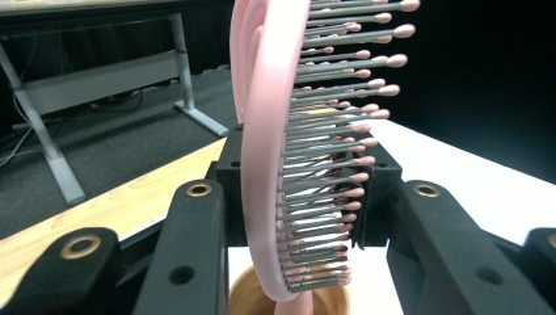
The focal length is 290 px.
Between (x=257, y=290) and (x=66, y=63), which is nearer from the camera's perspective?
(x=257, y=290)

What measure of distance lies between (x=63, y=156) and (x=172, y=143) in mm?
527

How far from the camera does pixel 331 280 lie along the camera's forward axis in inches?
3.78

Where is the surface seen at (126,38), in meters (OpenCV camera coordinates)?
(-0.855, -0.672, 1.594)

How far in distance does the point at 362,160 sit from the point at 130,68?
1686 mm

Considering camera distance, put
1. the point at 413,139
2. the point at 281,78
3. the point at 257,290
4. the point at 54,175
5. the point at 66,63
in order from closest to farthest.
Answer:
the point at 281,78
the point at 257,290
the point at 413,139
the point at 54,175
the point at 66,63

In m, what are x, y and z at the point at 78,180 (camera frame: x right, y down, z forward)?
(-0.920, 0.104, 1.299)

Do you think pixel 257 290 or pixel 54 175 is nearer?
pixel 257 290

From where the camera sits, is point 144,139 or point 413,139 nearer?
point 413,139

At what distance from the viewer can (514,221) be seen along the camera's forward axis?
0.326 m

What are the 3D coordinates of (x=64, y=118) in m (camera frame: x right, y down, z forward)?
(-1.252, -0.229, 1.658)

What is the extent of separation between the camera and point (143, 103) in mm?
1933

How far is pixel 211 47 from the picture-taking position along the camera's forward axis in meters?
2.266

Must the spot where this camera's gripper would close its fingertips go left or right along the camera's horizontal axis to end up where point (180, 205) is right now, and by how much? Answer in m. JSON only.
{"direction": "left", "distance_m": 0.034}

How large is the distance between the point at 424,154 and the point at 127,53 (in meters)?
1.742

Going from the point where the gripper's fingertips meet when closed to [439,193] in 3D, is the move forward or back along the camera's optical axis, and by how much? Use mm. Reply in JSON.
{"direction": "back", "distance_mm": 36}

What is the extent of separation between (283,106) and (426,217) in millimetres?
42

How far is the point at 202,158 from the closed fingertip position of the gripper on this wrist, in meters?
0.333

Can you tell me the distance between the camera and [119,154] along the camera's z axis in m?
1.471

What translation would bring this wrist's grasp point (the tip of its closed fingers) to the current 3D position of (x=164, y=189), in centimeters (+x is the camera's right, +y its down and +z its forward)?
(-15.4, 3.9, 25.0)

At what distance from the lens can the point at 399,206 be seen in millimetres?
79

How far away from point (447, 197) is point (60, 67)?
180.9 cm

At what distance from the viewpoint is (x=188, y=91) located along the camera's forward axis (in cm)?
173.0

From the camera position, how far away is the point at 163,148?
1.524 meters

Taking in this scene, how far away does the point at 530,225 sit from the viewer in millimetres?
323

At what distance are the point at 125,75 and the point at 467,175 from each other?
5.213ft

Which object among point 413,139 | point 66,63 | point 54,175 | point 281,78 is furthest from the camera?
point 66,63
